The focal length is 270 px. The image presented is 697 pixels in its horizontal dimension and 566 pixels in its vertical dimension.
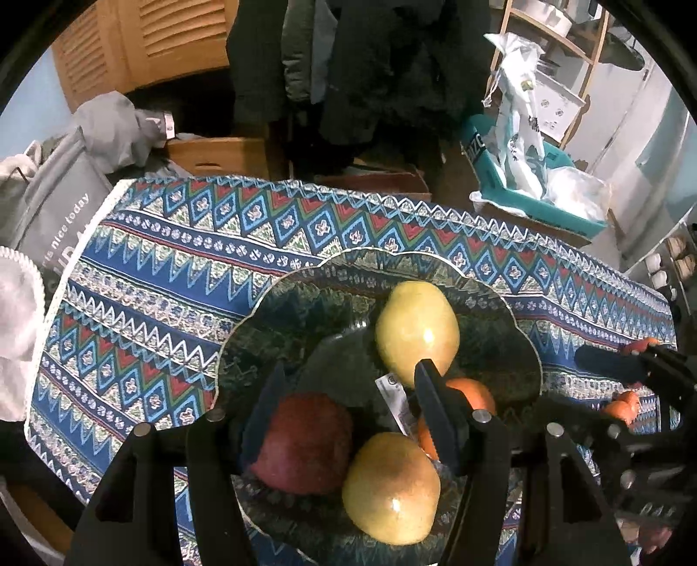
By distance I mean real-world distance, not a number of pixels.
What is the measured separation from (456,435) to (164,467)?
0.295 ft

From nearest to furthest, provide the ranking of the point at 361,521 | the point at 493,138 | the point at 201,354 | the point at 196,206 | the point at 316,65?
1. the point at 361,521
2. the point at 201,354
3. the point at 196,206
4. the point at 316,65
5. the point at 493,138

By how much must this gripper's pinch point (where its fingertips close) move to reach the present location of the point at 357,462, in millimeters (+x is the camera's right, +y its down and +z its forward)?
(7, 69, 12)

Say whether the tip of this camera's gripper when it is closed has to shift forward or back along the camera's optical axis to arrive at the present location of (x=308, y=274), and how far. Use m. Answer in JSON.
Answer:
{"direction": "forward", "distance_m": 0.075}

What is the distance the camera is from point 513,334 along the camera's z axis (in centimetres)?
18.4

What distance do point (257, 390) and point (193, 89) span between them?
0.824 metres

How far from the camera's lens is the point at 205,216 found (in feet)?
0.824

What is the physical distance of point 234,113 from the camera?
39.6cm

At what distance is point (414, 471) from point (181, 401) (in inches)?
7.62

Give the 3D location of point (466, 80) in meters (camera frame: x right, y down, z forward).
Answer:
(0.212, -0.379, 0.323)

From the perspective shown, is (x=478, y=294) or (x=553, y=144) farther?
(x=553, y=144)

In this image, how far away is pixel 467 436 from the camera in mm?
67

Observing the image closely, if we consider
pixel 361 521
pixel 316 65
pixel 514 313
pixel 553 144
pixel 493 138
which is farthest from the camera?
pixel 553 144

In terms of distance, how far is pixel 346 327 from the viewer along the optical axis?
232mm

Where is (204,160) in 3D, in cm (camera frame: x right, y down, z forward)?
(-40.4, -37.8, 60.9)

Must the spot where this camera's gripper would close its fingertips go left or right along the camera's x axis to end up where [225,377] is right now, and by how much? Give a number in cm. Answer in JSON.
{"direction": "left", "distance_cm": 8.2}

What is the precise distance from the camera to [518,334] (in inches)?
7.16

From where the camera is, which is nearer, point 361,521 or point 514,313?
point 361,521

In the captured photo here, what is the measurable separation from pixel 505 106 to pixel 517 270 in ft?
1.131

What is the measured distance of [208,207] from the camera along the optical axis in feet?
0.834

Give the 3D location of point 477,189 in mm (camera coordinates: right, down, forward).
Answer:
(234, -188, 412)

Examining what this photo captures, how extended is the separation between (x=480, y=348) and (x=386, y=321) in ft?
0.291

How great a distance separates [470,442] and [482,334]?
0.156 metres

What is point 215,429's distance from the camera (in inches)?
2.57

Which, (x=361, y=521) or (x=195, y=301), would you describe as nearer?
(x=361, y=521)

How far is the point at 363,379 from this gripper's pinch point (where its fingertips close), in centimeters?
9.1

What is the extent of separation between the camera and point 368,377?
8.39 inches
